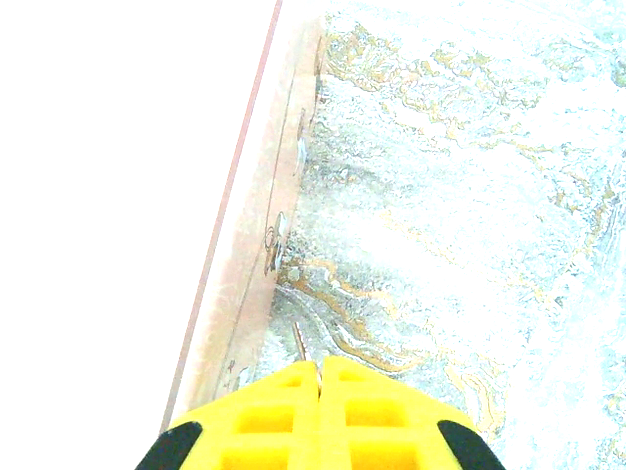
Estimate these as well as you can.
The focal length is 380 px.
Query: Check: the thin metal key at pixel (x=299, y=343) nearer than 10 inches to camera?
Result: Yes
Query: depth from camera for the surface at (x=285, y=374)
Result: About 3.3 inches
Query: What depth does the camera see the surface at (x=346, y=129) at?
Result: About 6.4 inches
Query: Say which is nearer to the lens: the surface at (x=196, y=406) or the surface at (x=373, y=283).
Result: The surface at (x=196, y=406)
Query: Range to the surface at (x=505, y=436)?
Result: About 5.6 inches
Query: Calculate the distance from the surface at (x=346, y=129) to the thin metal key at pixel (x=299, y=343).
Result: About 3.5 inches
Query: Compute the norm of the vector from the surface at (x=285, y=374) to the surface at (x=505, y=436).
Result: About 4.3 inches
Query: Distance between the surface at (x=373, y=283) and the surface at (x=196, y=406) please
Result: About 3.4 inches
